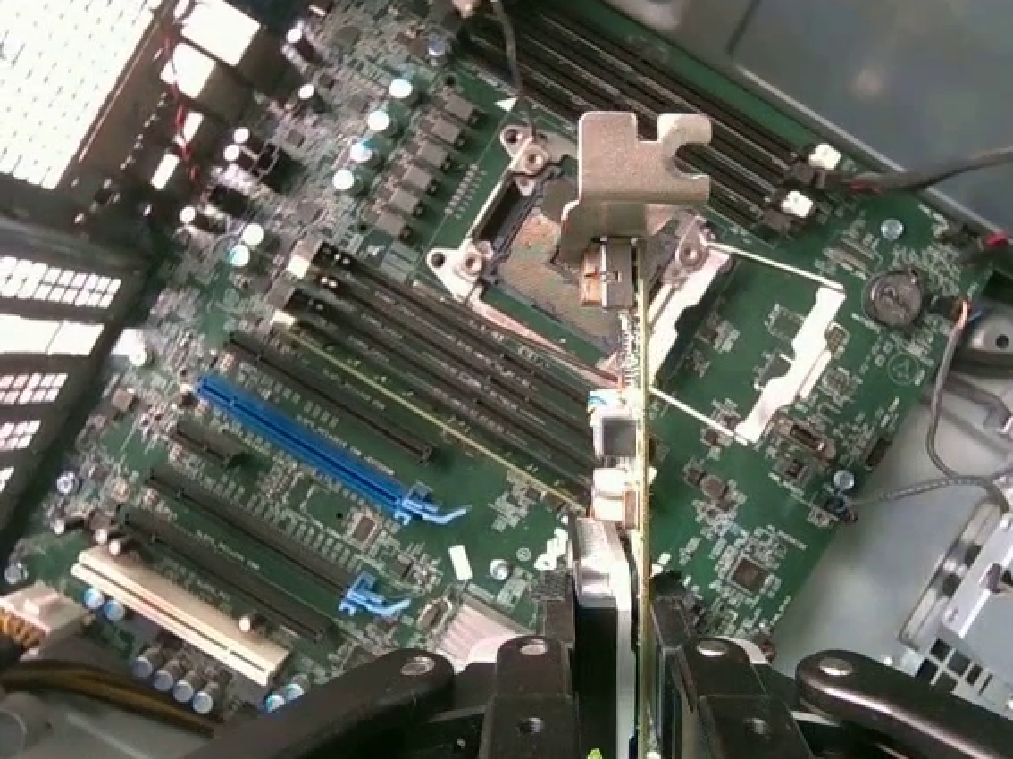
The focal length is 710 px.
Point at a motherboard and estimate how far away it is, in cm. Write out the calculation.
Position in the image: (331, 465)
Edge pixels: (185, 227), (792, 594)
Apparent span = √((792 − 185)² + (594 − 227)²) = 709 px
True span ≈ 28.1 cm
Distance from the camera = focal length × true span / apparent span = 710 × 28.1 / 709 = 28.1 cm
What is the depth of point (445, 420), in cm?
27.1
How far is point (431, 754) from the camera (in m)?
0.10
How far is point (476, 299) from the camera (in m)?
0.27
